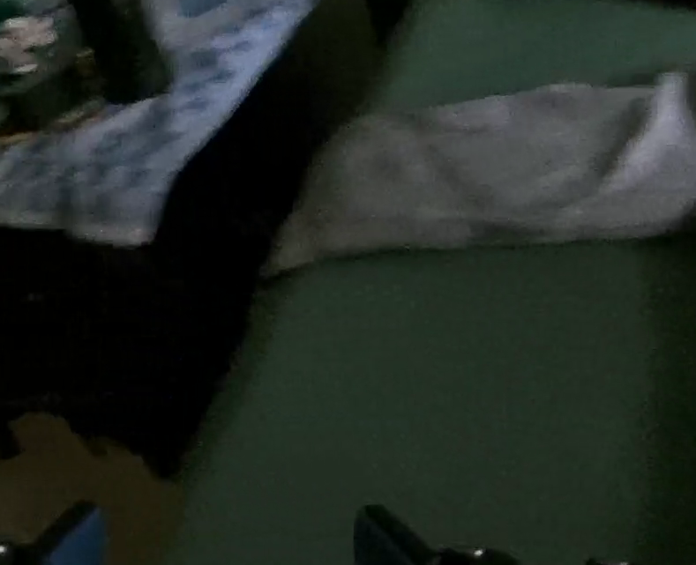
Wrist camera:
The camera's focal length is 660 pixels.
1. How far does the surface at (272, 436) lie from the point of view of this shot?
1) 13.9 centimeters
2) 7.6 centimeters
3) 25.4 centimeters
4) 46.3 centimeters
3)
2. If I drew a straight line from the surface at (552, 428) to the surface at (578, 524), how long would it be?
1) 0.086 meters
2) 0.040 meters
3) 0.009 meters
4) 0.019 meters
2)
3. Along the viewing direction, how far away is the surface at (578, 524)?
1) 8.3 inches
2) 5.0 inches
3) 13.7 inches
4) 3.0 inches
1)
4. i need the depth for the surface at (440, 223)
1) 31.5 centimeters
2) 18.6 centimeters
1)
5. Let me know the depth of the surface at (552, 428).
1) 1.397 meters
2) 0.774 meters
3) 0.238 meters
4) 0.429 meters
3)
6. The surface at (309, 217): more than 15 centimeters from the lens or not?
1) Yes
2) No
1)
